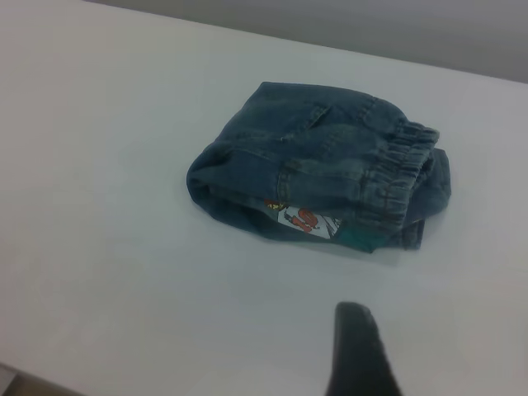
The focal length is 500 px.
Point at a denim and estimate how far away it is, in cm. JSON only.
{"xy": [314, 162], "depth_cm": 48.8}
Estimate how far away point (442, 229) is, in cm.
54.2
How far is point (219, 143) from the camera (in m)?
0.522
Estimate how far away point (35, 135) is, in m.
0.642
